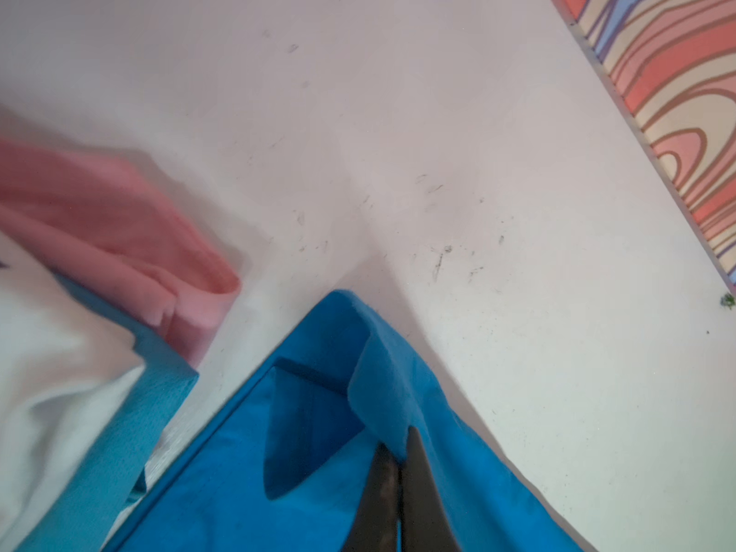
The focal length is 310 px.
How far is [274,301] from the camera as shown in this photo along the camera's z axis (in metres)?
0.17

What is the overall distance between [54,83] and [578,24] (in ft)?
1.17

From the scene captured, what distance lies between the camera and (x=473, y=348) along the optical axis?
0.20 meters

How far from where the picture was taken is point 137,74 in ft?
0.49

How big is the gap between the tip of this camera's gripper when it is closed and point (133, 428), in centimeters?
9.3

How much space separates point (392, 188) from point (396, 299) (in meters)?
0.06

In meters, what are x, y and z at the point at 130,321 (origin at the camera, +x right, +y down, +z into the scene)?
(-0.090, 0.016, 0.128)

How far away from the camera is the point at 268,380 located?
0.16 m

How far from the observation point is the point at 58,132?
14.2 centimetres

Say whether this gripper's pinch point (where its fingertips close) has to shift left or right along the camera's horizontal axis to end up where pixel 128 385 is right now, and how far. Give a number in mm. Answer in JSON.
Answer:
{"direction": "left", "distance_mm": 79}

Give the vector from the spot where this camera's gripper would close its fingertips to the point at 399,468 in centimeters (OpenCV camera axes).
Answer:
(0.0, -0.5, -1.9)

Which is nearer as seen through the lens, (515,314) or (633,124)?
(515,314)

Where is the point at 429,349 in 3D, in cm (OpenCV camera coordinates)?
(4.0, 4.3, 19.1)

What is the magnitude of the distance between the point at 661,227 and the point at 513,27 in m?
0.21

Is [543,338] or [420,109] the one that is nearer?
[420,109]

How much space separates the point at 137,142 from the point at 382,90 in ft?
0.41

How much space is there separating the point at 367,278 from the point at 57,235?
0.13 metres

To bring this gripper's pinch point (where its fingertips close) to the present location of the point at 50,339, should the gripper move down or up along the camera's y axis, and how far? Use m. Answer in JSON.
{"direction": "up", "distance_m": 0.034}

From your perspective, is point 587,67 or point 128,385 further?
point 587,67

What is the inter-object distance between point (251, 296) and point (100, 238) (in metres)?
0.06

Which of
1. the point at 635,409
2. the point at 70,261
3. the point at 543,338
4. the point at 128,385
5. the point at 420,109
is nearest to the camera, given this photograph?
the point at 128,385

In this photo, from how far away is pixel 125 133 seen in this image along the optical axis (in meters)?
0.15

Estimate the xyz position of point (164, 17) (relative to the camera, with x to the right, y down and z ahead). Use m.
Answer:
(-0.094, -0.113, 0.153)

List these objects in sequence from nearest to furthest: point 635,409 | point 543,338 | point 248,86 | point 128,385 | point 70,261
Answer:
point 128,385
point 70,261
point 248,86
point 543,338
point 635,409

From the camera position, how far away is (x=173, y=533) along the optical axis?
150 millimetres

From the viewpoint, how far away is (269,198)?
0.17m

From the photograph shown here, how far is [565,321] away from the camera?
0.732 ft
